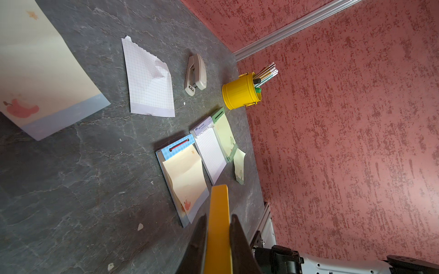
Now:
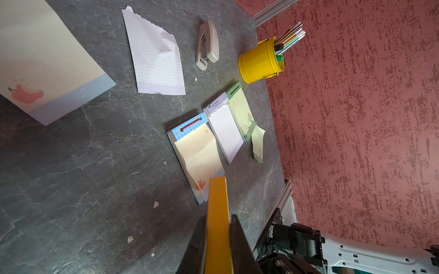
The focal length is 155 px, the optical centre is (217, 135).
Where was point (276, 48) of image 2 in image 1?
[254, 82]
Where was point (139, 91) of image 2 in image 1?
[132, 111]
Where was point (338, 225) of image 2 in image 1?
[314, 246]
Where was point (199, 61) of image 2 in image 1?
[188, 87]
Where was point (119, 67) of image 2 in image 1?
[115, 88]
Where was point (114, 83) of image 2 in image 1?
[109, 103]
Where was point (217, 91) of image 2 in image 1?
[203, 115]
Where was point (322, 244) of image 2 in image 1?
[302, 264]
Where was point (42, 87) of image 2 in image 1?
[38, 103]
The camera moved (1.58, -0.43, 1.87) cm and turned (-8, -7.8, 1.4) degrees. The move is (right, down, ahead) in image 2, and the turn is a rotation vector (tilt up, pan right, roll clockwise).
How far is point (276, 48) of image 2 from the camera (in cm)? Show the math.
Same point in image 1: (254, 82)
Lens distortion: small, but non-square pixels can throw off triangulation
Estimated depth ≈ 42.9 cm
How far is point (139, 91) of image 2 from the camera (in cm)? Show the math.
Same point in image 1: (132, 111)
Lens distortion: small
Without the rotation = (132, 111) rotated by (8, 7.8, -1.4) degrees = (155, 92)
Shift in x = 155 − 139 = 16 px
Pixels from centre = 155 − 217 = -62 px
Depth = (focal length × move right − pixels from centre × move ahead) / shift = (155 × 1.58 − (-62) × 1.87) / 16 = (244.9 − (-115.94)) / 16 = 360.84 / 16 = 22.6 cm
